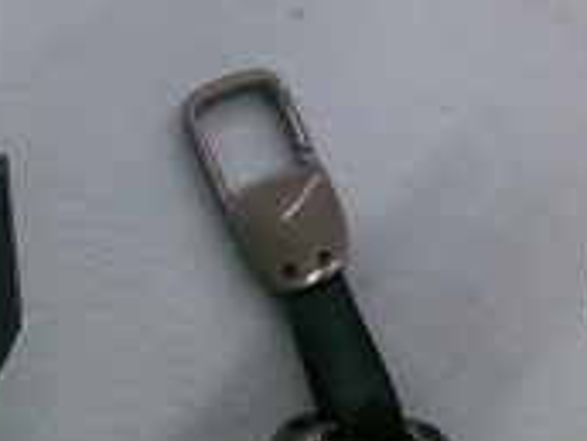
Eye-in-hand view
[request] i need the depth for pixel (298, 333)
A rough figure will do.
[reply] The depth is 13 centimetres.
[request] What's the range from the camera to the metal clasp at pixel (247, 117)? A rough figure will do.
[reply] Its depth is about 14 centimetres.
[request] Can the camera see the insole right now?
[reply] no
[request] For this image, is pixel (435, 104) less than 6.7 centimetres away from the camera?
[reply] no
